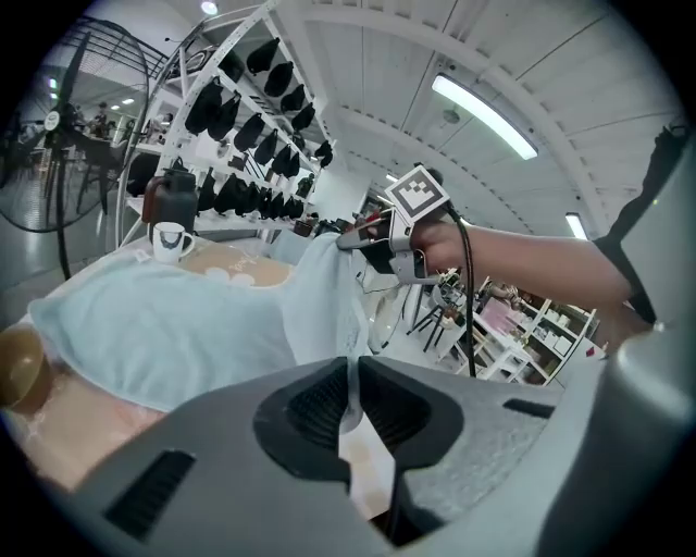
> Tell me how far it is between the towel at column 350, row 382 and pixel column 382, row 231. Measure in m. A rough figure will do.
About 0.2 metres.
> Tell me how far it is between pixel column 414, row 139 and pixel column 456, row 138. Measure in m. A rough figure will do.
About 0.8 metres.
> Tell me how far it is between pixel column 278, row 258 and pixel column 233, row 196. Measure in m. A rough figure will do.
About 0.9 metres.
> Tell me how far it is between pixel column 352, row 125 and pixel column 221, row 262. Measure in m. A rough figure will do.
About 3.8 metres.
